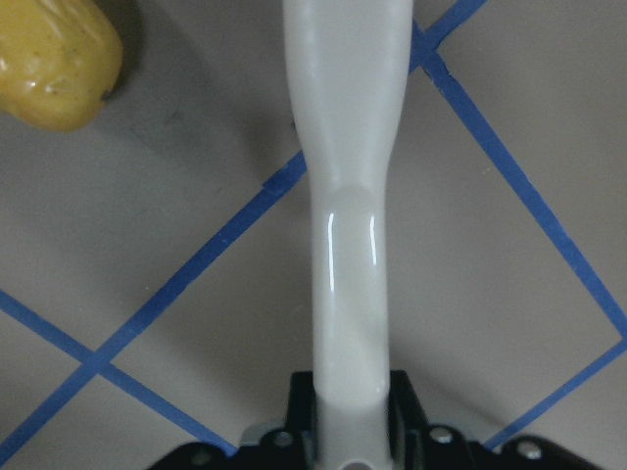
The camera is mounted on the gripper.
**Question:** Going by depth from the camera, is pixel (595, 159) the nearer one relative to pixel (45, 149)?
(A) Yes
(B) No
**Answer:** B

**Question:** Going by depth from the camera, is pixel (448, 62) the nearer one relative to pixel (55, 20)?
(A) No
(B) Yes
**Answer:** A

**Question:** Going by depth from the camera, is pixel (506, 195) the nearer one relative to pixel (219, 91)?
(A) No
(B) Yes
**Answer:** A

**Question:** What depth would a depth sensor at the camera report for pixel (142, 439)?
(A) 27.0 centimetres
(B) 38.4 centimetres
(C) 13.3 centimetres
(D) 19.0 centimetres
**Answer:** A

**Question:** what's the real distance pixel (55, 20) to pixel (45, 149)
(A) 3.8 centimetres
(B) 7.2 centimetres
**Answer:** B

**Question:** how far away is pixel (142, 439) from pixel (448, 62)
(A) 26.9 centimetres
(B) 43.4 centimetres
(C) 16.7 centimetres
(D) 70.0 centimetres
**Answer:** A

